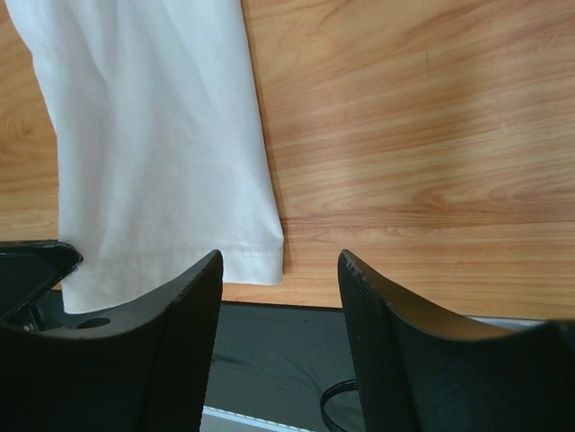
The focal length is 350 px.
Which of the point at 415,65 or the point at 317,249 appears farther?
the point at 317,249

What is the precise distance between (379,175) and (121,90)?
19.7 centimetres

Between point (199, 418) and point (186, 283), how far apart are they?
0.044 meters

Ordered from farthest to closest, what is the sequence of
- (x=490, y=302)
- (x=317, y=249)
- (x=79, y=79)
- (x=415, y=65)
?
1. (x=79, y=79)
2. (x=317, y=249)
3. (x=490, y=302)
4. (x=415, y=65)

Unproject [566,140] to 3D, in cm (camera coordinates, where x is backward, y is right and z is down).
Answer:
(-16.1, 13.3, -3.4)

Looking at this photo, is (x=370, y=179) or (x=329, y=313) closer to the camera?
(x=370, y=179)

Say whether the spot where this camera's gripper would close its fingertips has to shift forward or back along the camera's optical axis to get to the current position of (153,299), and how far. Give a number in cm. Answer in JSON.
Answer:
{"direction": "back", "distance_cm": 5.5}

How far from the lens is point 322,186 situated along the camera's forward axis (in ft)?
0.723

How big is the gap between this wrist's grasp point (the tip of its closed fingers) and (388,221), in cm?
9.0

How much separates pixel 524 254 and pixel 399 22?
0.137 metres

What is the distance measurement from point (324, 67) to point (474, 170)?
9.9 cm

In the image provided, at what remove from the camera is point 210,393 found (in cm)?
33.1

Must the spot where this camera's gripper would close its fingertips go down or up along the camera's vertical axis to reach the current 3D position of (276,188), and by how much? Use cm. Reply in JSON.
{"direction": "up", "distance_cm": 3.8}

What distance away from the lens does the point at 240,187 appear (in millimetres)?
242

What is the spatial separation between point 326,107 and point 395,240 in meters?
0.090

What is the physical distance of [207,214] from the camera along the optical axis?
26.2cm

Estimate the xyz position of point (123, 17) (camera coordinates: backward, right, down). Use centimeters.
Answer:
(-23.8, -11.1, -13.6)

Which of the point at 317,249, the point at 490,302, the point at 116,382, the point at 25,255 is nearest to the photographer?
the point at 116,382

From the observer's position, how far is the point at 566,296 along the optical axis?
182mm

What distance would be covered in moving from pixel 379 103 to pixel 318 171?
54 millimetres

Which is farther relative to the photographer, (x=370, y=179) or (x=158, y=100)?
(x=158, y=100)

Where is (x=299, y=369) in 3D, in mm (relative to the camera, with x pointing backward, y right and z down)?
(-274, 13, 122)

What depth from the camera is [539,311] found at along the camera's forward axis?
0.624 feet

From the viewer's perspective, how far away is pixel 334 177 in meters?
0.215

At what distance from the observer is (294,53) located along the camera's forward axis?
0.200 meters

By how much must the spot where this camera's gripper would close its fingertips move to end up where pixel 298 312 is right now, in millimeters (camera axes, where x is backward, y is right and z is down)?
(-110, 12, 53)

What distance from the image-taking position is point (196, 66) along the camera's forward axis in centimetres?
22.8
